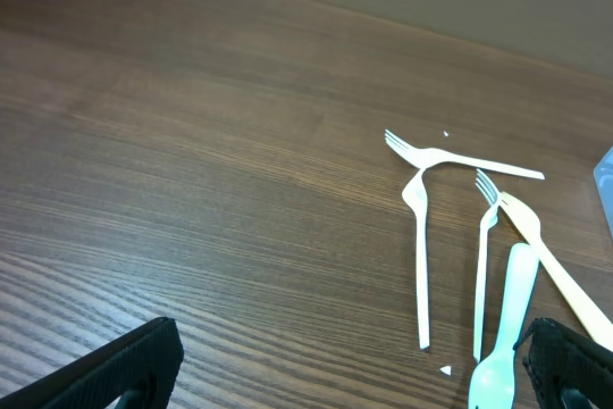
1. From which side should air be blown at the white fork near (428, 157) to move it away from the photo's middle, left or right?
left
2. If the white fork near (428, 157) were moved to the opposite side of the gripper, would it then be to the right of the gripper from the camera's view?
no
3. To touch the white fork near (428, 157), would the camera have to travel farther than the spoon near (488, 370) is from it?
yes
